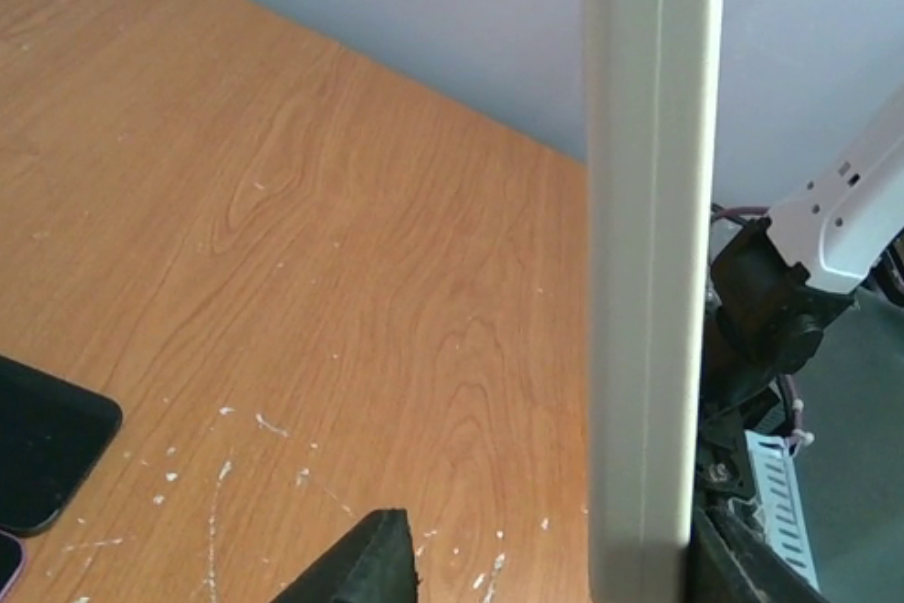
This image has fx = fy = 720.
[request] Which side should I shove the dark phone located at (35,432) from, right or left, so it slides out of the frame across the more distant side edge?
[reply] left
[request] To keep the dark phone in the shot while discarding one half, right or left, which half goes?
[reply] right
